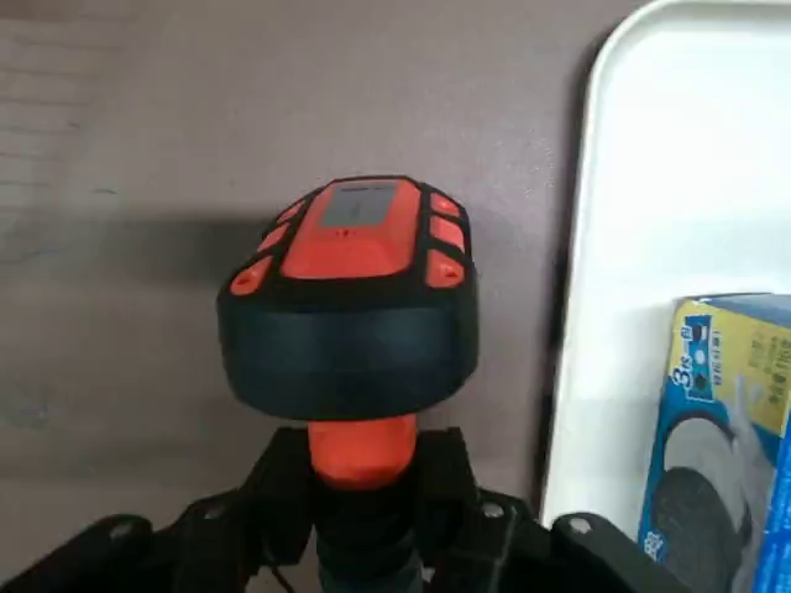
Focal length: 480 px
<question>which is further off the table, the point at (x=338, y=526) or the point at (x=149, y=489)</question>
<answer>point at (x=338, y=526)</answer>
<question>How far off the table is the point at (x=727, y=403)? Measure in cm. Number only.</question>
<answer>3.6</answer>
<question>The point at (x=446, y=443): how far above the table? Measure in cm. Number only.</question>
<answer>7.6</answer>
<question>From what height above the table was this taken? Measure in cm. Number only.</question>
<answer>19.8</answer>
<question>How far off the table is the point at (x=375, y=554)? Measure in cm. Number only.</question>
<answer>9.2</answer>
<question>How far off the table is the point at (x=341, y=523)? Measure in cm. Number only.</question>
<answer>9.4</answer>
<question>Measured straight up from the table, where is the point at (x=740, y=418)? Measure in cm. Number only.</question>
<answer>4.2</answer>
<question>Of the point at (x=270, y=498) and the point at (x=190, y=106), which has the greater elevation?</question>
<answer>point at (x=270, y=498)</answer>
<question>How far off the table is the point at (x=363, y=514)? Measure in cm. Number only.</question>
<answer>9.4</answer>
